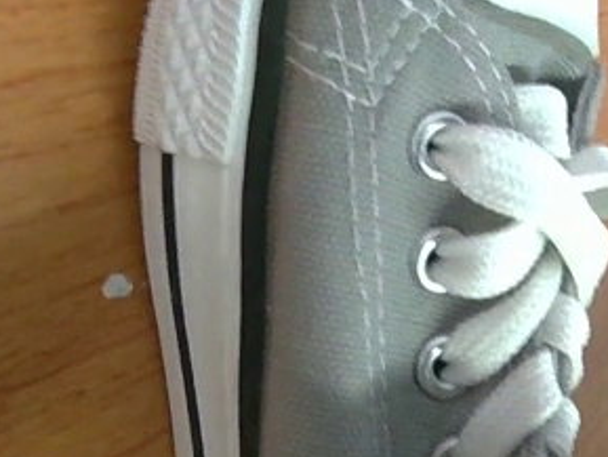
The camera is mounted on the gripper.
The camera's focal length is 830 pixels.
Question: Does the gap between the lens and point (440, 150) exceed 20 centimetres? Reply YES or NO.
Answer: NO

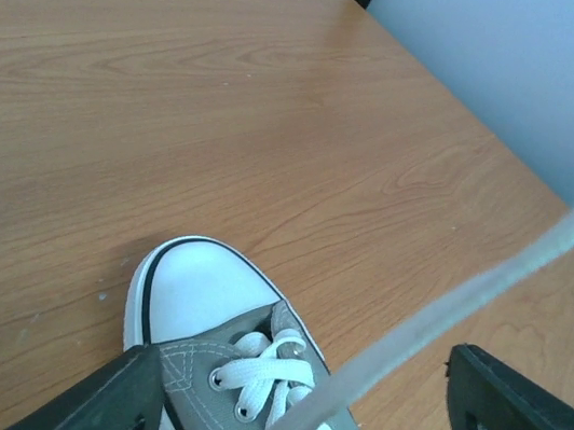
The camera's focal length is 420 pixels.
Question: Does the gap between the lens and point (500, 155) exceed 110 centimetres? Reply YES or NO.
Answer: NO

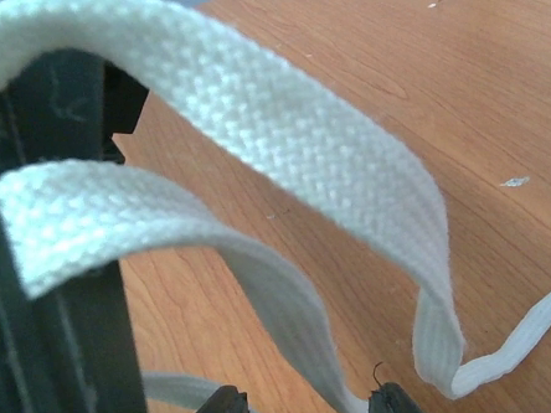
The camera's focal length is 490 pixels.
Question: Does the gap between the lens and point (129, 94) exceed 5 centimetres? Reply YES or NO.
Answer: YES

